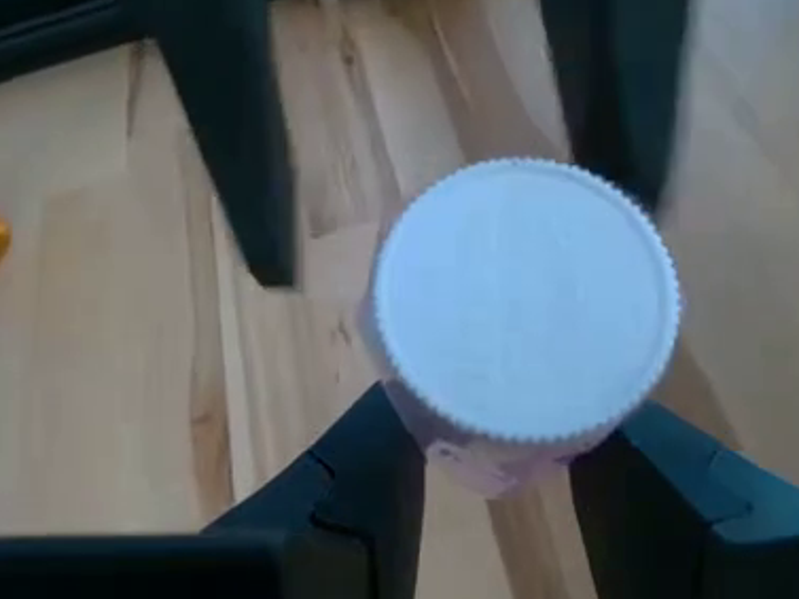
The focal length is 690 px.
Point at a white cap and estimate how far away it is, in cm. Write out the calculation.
Position in the image: (526, 284)
Opposite edges: (374, 301), (679, 301)
Apparent span = 679 - 374 = 305 px
True span ≈ 2.7 cm
Depth = focal length · true span / apparent span = 690 · 2.7 / 305 = 6.1 cm
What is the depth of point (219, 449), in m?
0.259
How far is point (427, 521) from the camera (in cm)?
23.3
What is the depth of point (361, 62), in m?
0.359
